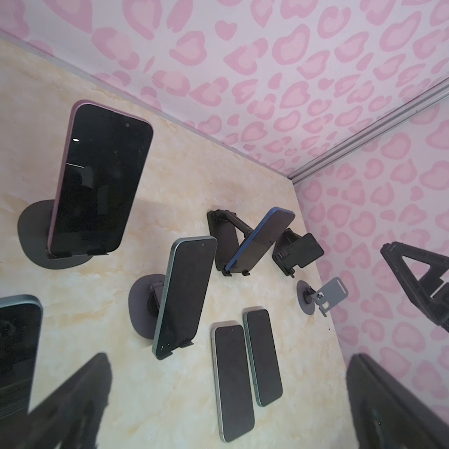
Prompt: Suppose the camera were aimed squarely at the purple-edged phone seen at x=109, y=136. Which way, right or left, should it pan to center the blue-edged dark phone seen at x=279, y=217?
Response: right

Prompt: The arm sets a ruler down so it separates the purple-edged phone seen at x=109, y=136 from the blue-edged dark phone seen at x=279, y=217. Which side of the ruler is the purple-edged phone seen at x=109, y=136 on in the image, right or left?
Response: left

Prompt: Printing this photo line by line beginning at the top, would the blue-edged dark phone seen at x=279, y=217 start printing later than the purple-edged phone seen at x=109, y=136?
Response: yes

Prompt: To get the blue-edged dark phone seen at x=279, y=217 sharp after focusing on the purple-edged phone seen at x=109, y=136, would the focus have to move closer in?
Response: no

Prompt: If the image is revealed gradually from the bottom up, which of the blue-edged dark phone seen at x=279, y=217 or the purple-edged phone seen at x=109, y=136 appears last?
Response: the purple-edged phone

